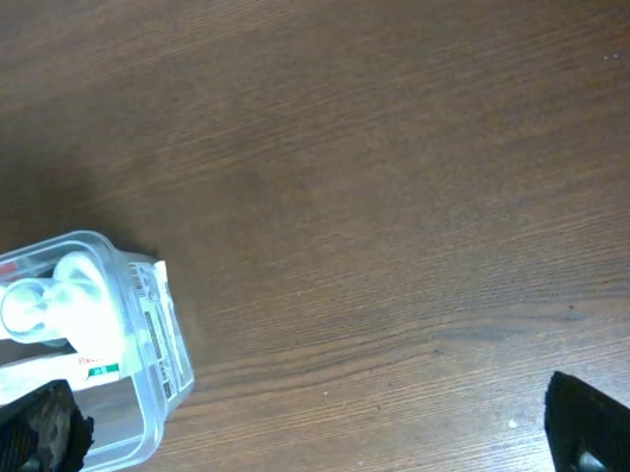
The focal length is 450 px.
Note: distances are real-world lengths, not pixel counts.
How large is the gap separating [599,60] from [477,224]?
14.7cm

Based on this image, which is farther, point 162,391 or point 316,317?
point 316,317

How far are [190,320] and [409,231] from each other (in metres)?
0.18

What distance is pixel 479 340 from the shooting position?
32.7cm

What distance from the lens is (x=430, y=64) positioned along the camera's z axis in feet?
1.12

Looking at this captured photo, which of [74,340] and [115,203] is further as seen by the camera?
[115,203]

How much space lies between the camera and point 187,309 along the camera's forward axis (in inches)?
13.50

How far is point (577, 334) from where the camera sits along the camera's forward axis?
323 millimetres

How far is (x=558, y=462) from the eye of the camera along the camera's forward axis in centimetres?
8.7

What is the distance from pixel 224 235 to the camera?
0.34 metres

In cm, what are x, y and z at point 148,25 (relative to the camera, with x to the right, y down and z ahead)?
(-13.4, -17.0, 36.0)

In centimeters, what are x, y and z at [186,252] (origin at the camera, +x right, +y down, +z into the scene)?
(-9.9, 1.2, 34.6)

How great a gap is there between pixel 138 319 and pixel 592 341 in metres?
0.30

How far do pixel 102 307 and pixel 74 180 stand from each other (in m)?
0.15

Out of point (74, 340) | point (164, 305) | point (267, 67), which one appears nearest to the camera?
point (74, 340)

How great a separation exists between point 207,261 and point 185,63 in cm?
15.9

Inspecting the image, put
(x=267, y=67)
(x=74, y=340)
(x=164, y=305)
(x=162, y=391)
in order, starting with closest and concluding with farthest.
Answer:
(x=74, y=340) → (x=162, y=391) → (x=164, y=305) → (x=267, y=67)

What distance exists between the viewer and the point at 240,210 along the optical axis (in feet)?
1.13

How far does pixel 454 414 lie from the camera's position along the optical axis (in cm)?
32.5

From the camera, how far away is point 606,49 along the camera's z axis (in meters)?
0.33

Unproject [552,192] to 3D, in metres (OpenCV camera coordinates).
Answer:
(0.169, -0.031, 0.330)

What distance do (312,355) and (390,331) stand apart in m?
0.06
